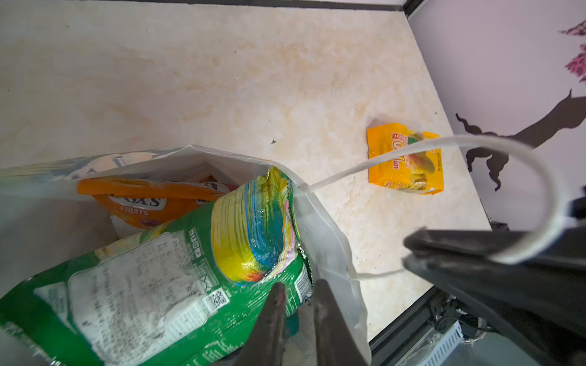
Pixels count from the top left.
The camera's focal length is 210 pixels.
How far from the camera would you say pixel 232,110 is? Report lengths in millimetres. about 403 millimetres
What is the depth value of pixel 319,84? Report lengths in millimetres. about 486 millimetres
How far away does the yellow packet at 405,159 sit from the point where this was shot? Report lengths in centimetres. about 45.2 centimetres
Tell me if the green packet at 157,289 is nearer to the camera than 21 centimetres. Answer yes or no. yes
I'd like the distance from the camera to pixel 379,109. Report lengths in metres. about 0.538 metres
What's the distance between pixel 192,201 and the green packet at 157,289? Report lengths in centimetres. about 8.0 centimetres
